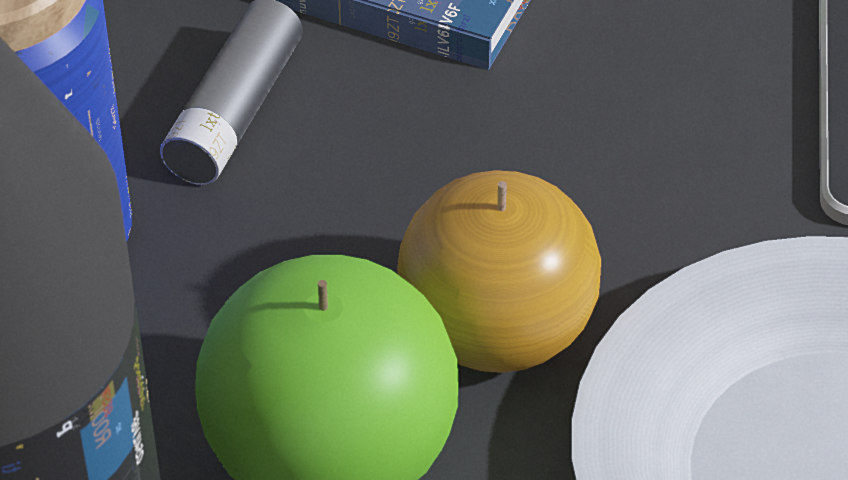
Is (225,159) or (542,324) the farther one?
(225,159)

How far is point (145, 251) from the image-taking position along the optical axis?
30.01 inches

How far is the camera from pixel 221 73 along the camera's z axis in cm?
78.6

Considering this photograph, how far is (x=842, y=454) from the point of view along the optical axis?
0.70m

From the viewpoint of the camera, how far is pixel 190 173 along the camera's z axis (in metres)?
0.78

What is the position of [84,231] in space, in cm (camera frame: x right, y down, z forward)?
(-7.2, -0.2, 50.9)

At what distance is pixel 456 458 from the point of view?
709 millimetres

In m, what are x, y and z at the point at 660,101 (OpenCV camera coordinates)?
(0.079, -0.046, 0.806)

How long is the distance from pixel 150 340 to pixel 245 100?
0.303 feet

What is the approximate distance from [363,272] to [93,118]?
0.10m

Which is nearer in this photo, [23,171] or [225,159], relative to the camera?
[23,171]

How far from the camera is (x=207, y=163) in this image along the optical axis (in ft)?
2.53

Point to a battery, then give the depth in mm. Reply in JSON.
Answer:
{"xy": [231, 92], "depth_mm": 781}

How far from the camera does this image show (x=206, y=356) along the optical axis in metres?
0.67

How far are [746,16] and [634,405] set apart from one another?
0.612 feet

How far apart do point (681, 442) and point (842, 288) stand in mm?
75

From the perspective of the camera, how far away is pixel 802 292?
2.412ft

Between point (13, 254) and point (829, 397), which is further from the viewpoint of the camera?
point (829, 397)
